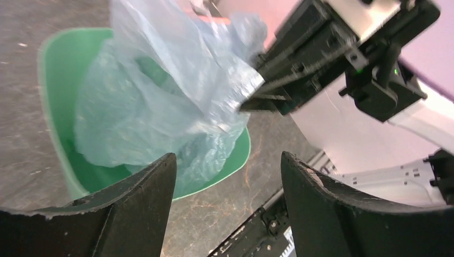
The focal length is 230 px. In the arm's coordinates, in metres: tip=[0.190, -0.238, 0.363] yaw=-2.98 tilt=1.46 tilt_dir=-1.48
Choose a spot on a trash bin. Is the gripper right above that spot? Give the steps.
Trash bin: at (70, 50)
Where the gripper would land: (126, 232)
Gap right in the image ≈ -0.131 m
Gap up in the image ≈ 0.140 m
Image right, in the arm's axes = (cos(yaw), sin(yaw)) = (cos(-2.98), sin(-2.98)) = (-0.987, -0.161)
Image up, in the arm's axes = (-sin(yaw), cos(yaw)) = (0.161, -0.987)
Move = gap right × image right + gap up × image up = -0.131 × (-0.987, -0.161) + 0.140 × (0.161, -0.987) = (0.152, -0.117) m
New position = tip + move = (0.190, -0.238) + (0.152, -0.117) = (0.342, -0.355) m
Length of the move = √(0.152² + (-0.117)²) = 0.192 m
Lined up (within 0.02 m)? 0.192 ≥ 0.02, so no
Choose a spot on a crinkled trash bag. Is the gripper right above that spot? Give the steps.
Crinkled trash bag: at (177, 106)
Where the gripper would land: (126, 232)
Gap right in the image ≈ -0.025 m (measured parallel to the ground, though from here the point appears right of the landing spot)
Gap up in the image ≈ 0.063 m
Image right, in the arm's axes = (cos(yaw), sin(yaw)) = (cos(-2.98), sin(-2.98)) = (-0.987, -0.161)
Image up, in the arm's axes = (-sin(yaw), cos(yaw)) = (0.161, -0.987)
Move = gap right × image right + gap up × image up = -0.025 × (-0.987, -0.161) + 0.063 × (0.161, -0.987) = (0.035, -0.058) m
New position = tip + move = (0.190, -0.238) + (0.035, -0.058) = (0.225, -0.296) m
Length of the move = √(0.035² + (-0.058)²) = 0.068 m
Lined up (within 0.02 m)? 0.068 ≥ 0.02, so no
